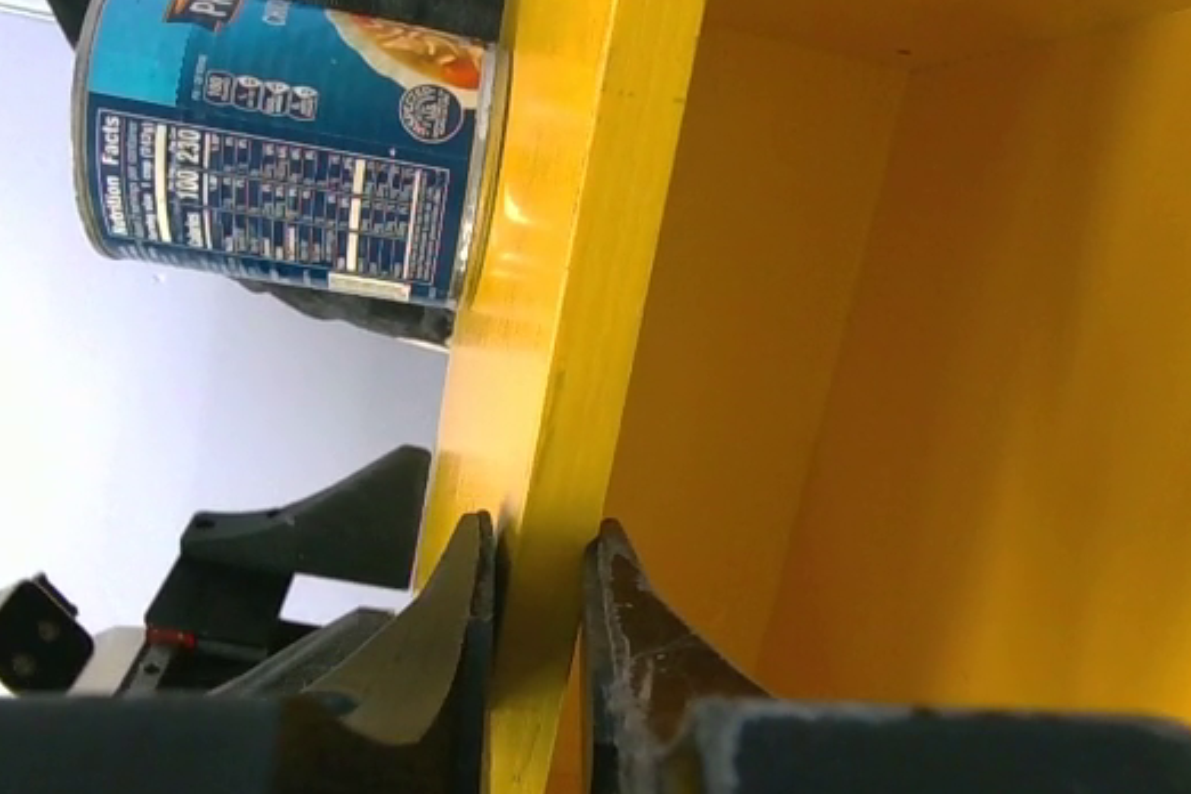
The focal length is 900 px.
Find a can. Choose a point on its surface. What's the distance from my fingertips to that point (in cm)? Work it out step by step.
Where the fingertips would meet: pixel (544, 528), depth ≈ 14.9 cm
Can: pixel (279, 142), depth ≈ 26.4 cm
Ahead = object depth − fingertip depth = 26.4 − 14.9 = 11.5 cm
Right of the fingertips ≈ -7.9 cm
Down from the fingertips ≈ -10.0 cm
Straight-line distance = √(ahead² + right² + down²) = √(11.5² + (-7.9)² + (-10.0)²) = 17.2 cm
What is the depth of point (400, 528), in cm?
37.2
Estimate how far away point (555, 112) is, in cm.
14.8
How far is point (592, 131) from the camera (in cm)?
11.5
